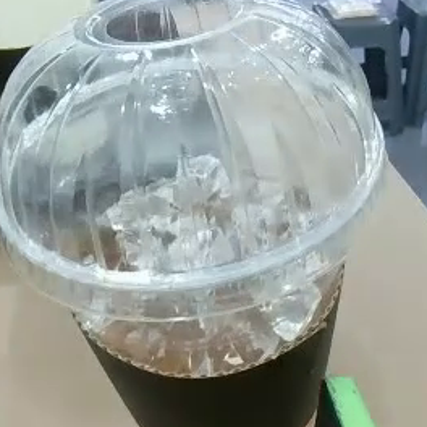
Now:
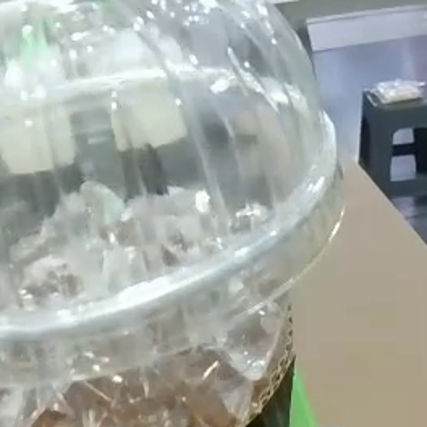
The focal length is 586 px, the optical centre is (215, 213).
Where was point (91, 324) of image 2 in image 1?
moved
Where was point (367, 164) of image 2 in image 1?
hidden
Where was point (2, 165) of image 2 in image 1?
moved
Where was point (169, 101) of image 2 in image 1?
moved
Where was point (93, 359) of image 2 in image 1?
moved
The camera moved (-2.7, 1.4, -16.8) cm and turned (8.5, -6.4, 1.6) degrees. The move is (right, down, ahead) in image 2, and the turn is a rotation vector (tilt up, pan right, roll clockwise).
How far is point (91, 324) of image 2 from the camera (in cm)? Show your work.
In image 1: it moved, so can't triangulate
Depth ≈ 7.3 cm
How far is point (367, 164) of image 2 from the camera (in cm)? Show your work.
In image 1: hidden, so can't triangulate
Depth ≈ 205.5 cm
